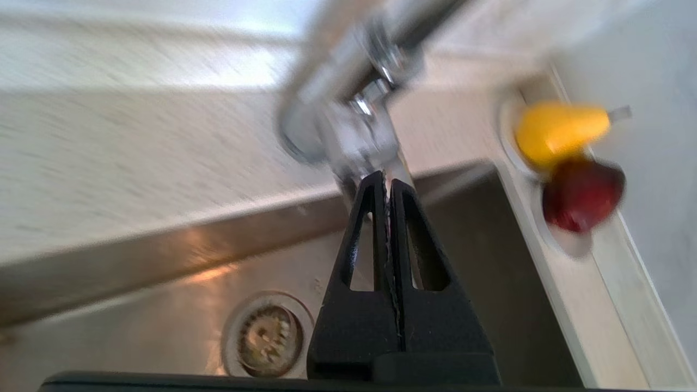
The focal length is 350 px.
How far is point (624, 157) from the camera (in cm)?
42.3
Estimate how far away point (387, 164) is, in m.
0.217
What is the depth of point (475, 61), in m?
0.379
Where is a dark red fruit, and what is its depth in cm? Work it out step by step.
Location: (584, 188)
Endpoints: (573, 230), (591, 160)
Size in pixels = sqrt((591 - 573)^2 + (230 - 160)^2) = 72 px
True size: about 8.1 cm
Distance = focal length * true size / size in pixels = 350 * 8.1 / 72 = 39.4 cm
